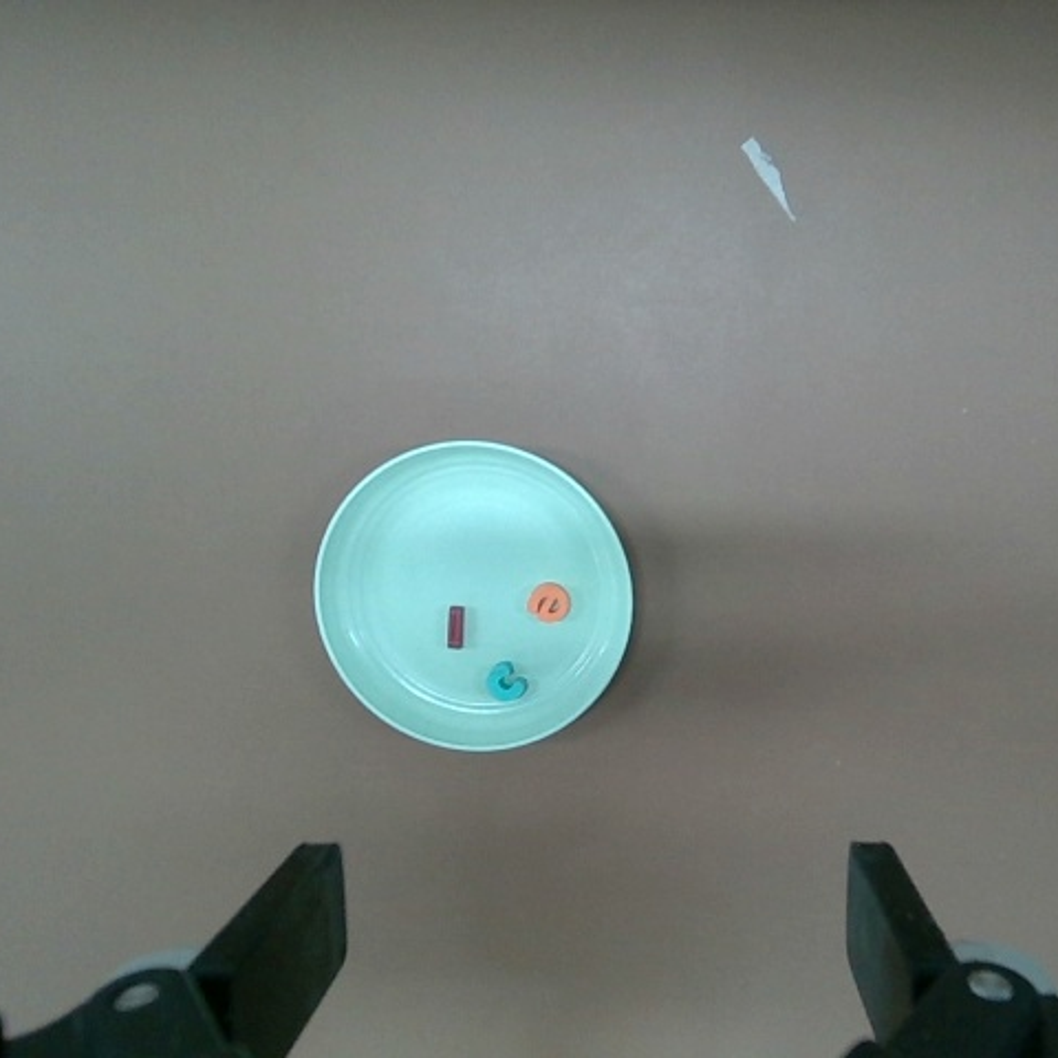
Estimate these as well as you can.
I'm curious how wide the green plate is. Roughly is fine.
The green plate has a width of 0.20m.

Estimate how far from the lens the paper scrap is. Roughly is fine.
The camera is separated from the paper scrap by 0.51m.

